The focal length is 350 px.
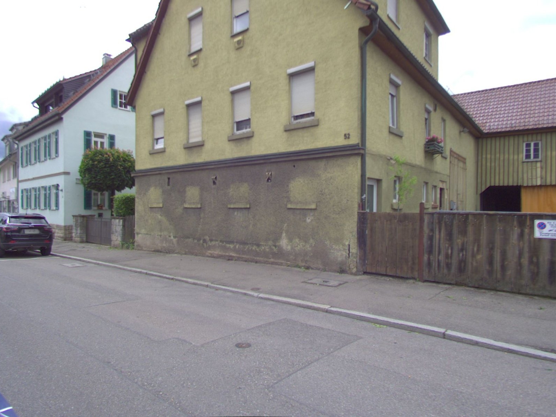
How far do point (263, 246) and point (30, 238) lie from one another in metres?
8.96

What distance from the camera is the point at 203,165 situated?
11202 millimetres

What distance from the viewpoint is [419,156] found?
11869 millimetres

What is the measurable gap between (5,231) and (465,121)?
20.1 meters

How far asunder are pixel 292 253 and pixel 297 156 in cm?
246

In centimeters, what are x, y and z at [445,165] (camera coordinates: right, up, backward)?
(690, 173, -1494)

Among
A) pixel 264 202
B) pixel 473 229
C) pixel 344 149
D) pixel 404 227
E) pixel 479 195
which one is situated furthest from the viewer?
pixel 479 195

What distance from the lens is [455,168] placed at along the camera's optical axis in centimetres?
1662

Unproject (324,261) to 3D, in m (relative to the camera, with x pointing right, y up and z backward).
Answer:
(1.12, -1.27, -8.69)

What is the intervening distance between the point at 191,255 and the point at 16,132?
2457 cm

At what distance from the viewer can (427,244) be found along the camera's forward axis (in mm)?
7267

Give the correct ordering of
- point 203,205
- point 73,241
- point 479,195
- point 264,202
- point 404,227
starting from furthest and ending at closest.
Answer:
point 479,195, point 73,241, point 203,205, point 264,202, point 404,227

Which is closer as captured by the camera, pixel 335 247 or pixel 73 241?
pixel 335 247

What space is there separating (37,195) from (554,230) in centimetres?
2566

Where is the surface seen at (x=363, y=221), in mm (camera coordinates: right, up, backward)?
(1926, -285, -8062)

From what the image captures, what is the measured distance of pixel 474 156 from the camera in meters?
21.1

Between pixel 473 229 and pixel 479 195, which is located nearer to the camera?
pixel 473 229

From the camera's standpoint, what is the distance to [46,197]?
66.5 ft

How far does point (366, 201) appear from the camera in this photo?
8171 millimetres

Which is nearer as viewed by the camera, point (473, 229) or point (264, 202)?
point (473, 229)

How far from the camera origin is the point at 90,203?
19.4m

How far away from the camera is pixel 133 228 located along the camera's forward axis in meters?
14.3

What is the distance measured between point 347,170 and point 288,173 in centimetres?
169
